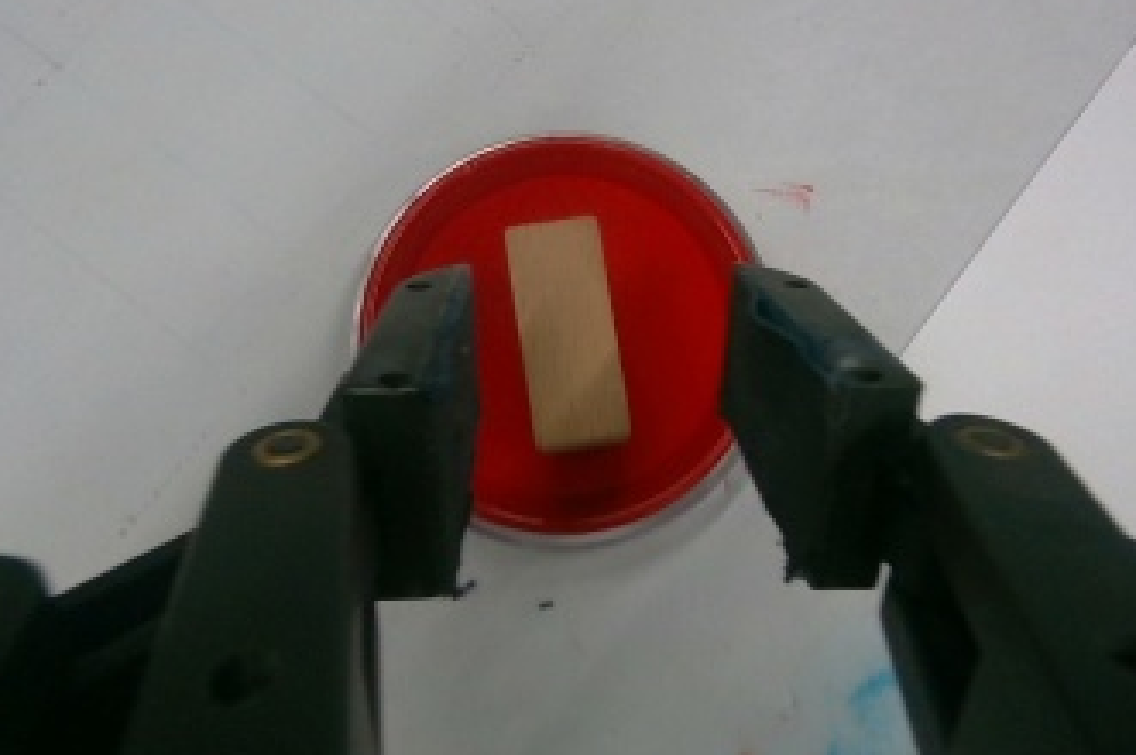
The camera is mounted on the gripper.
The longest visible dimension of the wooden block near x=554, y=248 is 0.04 meters.
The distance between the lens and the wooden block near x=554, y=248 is 0.12 meters.
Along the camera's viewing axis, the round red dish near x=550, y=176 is 0.14 meters out.
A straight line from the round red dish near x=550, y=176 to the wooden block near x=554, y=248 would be 0.03 meters long.
